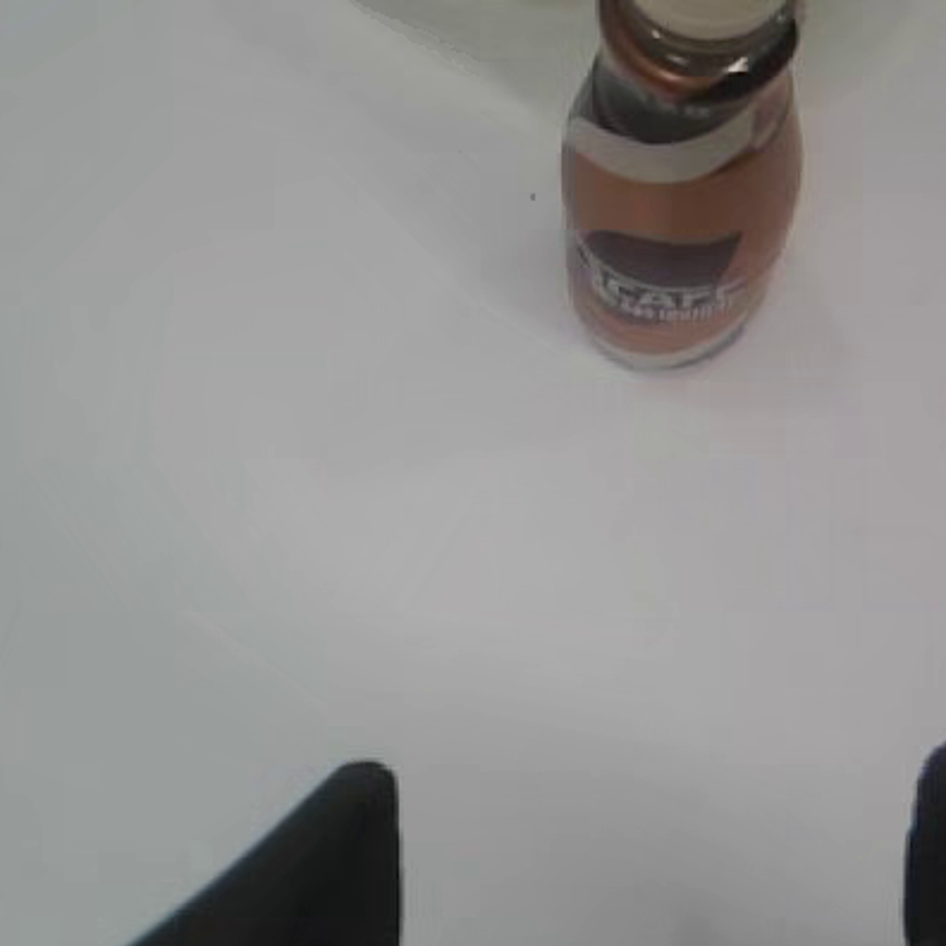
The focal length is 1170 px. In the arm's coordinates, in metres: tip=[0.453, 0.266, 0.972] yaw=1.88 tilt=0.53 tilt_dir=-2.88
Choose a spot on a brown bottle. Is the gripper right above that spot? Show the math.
Brown bottle: at (684, 149)
Where the gripper would land: (622, 771)
Offset right in the picture ≈ 0.009 m
Offset up in the picture ≈ 0.126 m
Picture right, in the arm's axes = (cos(yaw), sin(yaw)) = (cos(1.88), sin(1.88)) = (-0.304, 0.953)
Picture up, in the arm's axes = (-sin(yaw), cos(yaw)) = (-0.953, -0.304)
Move = offset right × picture right + offset up × picture up = 0.009 × (-0.304, 0.953) + 0.126 × (-0.953, -0.304) = (-0.123, -0.030) m
Goal = tip + move = (0.453, 0.266) + (-0.123, -0.030) = (0.330, 0.236) m
Length of the move = √((-0.123)² + (-0.030)²) = 0.127 m
Lined up (within 0.02 m)? 0.127 ≥ 0.02, so no
